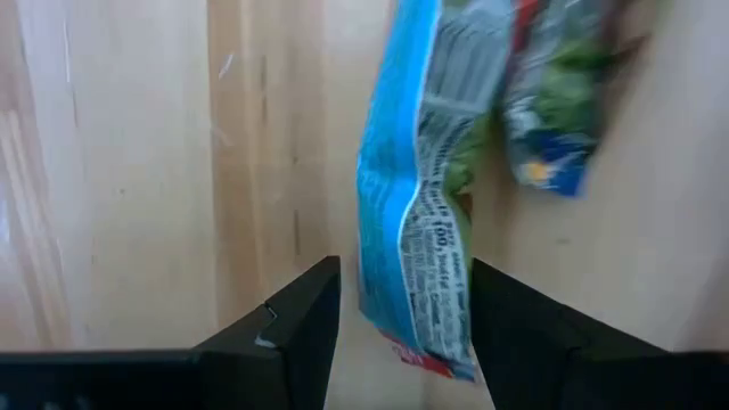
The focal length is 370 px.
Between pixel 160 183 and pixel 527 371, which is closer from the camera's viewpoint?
pixel 527 371

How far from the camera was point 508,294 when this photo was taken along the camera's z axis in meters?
0.080

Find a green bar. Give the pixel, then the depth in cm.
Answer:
[559,92], 10.1 cm

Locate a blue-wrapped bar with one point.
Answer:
[416,195]

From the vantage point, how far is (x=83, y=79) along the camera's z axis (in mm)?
98

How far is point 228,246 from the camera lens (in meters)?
0.118

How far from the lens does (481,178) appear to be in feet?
0.396

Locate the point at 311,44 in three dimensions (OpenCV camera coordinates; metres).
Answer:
(-0.016, -0.046, 0.104)

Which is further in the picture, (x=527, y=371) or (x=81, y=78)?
(x=81, y=78)

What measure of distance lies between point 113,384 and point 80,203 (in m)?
0.096

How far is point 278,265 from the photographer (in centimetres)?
12.3

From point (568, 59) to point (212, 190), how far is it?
0.109 metres

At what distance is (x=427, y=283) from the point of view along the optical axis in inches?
3.33

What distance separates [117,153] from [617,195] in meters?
0.163

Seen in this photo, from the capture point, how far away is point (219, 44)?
3.95 inches

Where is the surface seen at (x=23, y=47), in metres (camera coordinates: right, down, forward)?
(-0.089, -0.042, 0.094)

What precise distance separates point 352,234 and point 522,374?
66 mm

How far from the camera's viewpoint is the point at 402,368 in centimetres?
14.2
